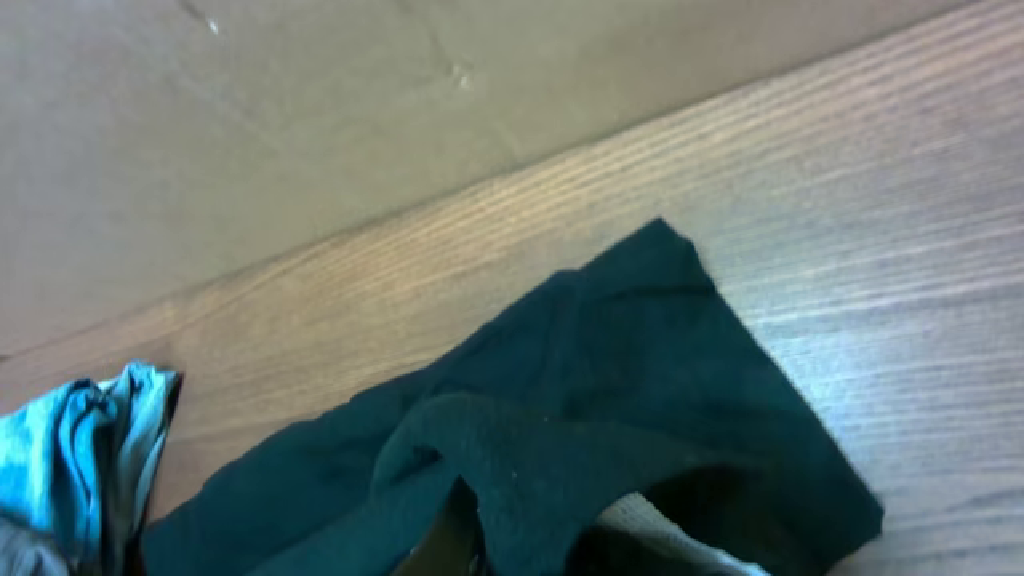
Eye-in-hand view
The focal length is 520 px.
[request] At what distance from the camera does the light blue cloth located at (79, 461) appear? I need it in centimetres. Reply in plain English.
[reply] As far as I can tell, the light blue cloth located at (79, 461) is 45.6 cm from the camera.
